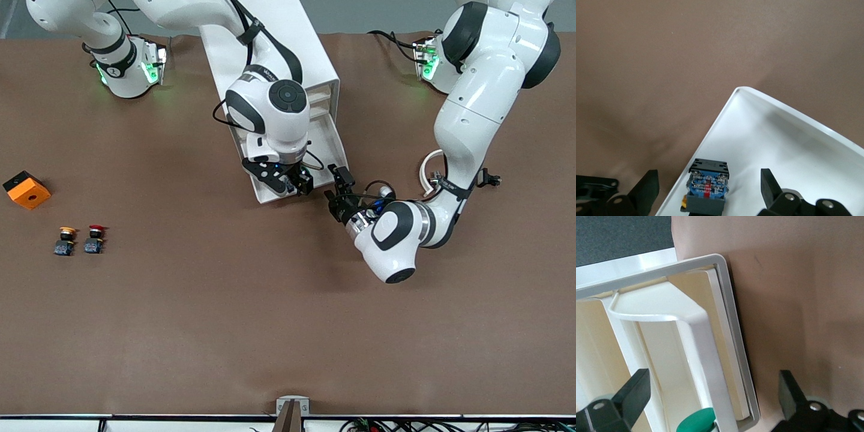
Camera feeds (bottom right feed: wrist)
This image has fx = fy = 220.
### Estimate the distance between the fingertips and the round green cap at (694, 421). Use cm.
5.8 centimetres

